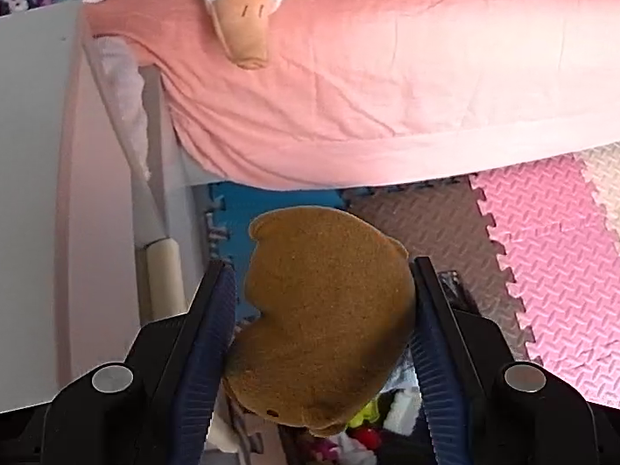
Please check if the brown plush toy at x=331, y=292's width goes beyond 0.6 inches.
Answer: yes
